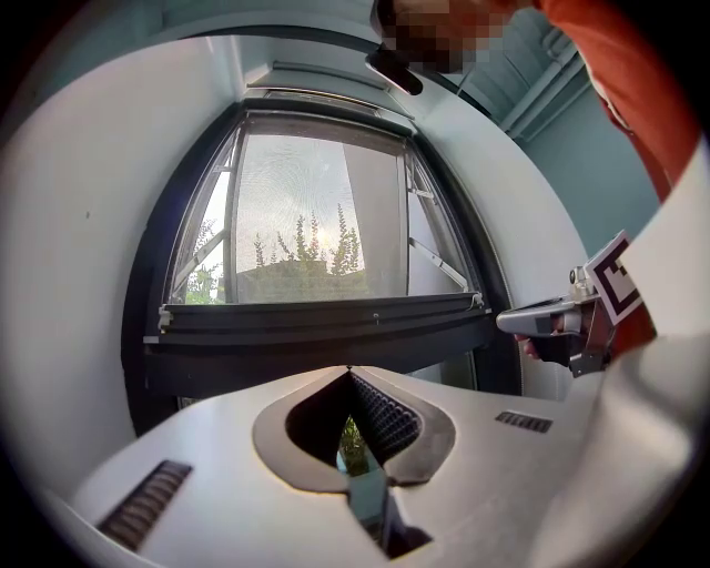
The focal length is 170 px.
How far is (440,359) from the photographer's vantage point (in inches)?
11.59

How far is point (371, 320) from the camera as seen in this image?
266 millimetres

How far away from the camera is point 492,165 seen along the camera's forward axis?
1.163 feet

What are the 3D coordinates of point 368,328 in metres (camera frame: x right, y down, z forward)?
(0.024, 0.072, 0.257)

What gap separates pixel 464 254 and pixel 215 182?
749mm

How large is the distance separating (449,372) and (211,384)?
2.164 ft

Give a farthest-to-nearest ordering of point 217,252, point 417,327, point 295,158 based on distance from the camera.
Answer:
1. point 295,158
2. point 217,252
3. point 417,327

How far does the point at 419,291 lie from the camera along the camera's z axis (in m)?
0.656

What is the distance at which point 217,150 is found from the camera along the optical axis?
279 mm

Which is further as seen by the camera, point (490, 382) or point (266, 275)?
point (266, 275)

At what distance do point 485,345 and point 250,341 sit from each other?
21.90 inches

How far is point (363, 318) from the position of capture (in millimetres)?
262

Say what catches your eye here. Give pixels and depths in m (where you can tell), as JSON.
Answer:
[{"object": "window", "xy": [145, 332]}, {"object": "insect screen", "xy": [316, 222], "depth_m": 0.583}, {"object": "dark bar", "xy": [323, 322], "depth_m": 0.242}]

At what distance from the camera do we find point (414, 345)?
11.13 inches

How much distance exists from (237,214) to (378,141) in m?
0.626

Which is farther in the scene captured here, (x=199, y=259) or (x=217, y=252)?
(x=217, y=252)

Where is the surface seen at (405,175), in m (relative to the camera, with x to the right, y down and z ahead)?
(0.225, -0.462, 0.637)

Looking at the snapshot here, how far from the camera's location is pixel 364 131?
0.532 meters
